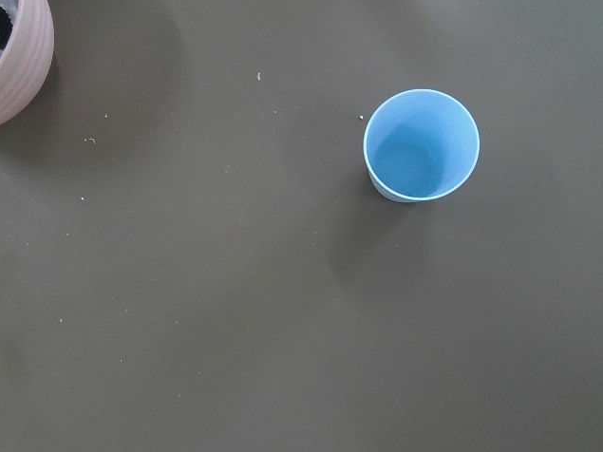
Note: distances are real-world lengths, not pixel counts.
The estimated distance from point (393, 383) to point (322, 121) is 9.1 in.
The camera sees point (417, 296) at a depth of 14.5 in.
The range from the camera to point (325, 57) is 15.7 in.
The 3D distance between point (417, 296) and point (395, 208) comes to 3.0 in.
Along the camera's viewing axis, point (322, 121) is 15.4 in out.
Point (393, 383) appears at a camera distance of 14.3 in.
The distance from the camera to point (345, 35) is 15.7 in.
